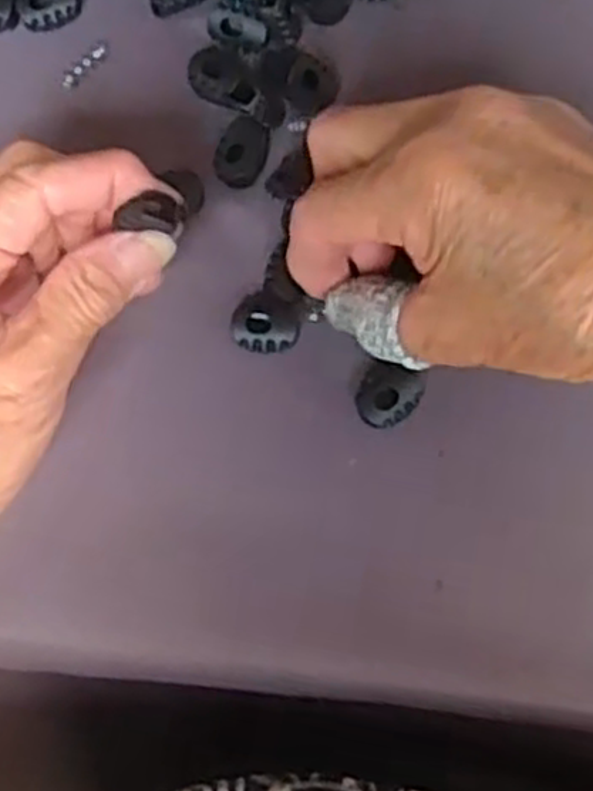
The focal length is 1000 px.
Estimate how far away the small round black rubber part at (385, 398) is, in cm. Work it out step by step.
Opposite edges: (398, 365), (377, 429)
True size ~ 2.2 cm
Size in pixels = sqrt((398 - 377)**2 + (429 - 365)**2) = 67 px
Distance from the camera = focal length * true size / size in pixels = 1000 * 2.2 / 67 = 32.8 cm
